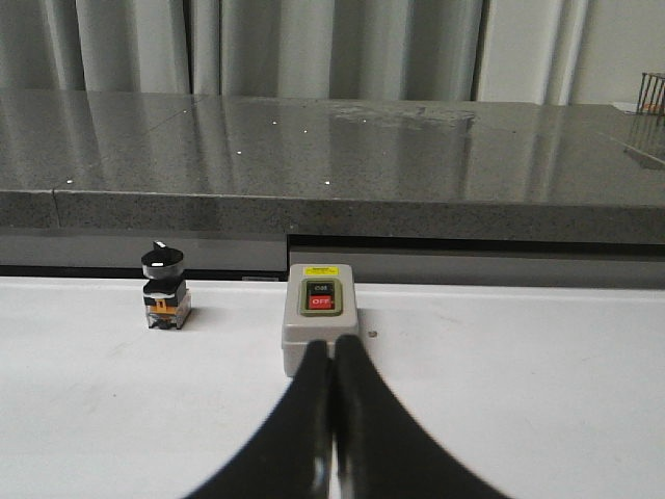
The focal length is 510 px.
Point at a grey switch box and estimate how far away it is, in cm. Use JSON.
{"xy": [319, 309], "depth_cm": 39.3}
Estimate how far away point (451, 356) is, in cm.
42.8
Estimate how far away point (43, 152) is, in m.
0.630
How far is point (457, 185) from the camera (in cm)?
54.3
